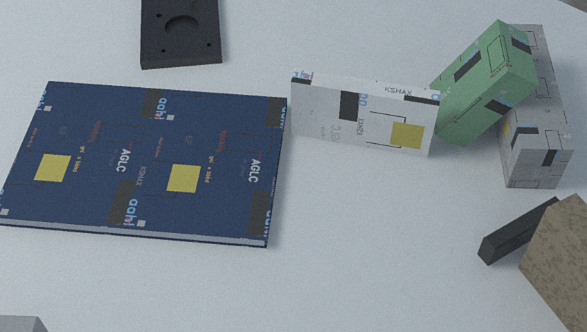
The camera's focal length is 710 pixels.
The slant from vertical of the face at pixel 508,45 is 61°.
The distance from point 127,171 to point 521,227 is 11.3 inches.
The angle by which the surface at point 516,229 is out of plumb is 90°.
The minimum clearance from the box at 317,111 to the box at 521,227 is 3.4 inches.
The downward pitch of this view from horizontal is 53°.
